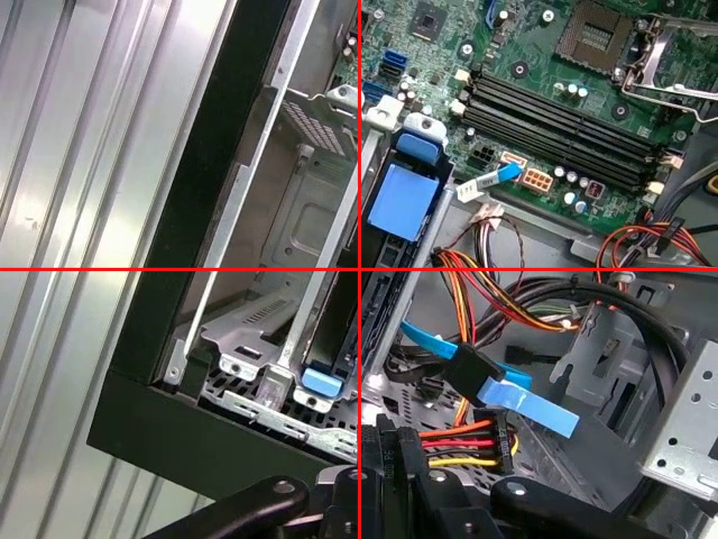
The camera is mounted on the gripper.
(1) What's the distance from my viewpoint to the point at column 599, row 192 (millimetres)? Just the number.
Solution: 306
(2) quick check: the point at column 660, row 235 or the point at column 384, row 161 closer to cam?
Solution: point at column 384, row 161
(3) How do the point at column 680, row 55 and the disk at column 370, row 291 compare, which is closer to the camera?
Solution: disk at column 370, row 291
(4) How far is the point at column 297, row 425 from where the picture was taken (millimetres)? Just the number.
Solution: 182
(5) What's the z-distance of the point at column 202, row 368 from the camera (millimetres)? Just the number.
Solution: 182
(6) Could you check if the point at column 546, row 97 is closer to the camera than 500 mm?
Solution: yes
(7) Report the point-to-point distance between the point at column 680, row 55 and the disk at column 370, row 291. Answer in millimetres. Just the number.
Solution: 286
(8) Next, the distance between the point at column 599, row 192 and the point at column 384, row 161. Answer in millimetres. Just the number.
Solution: 198
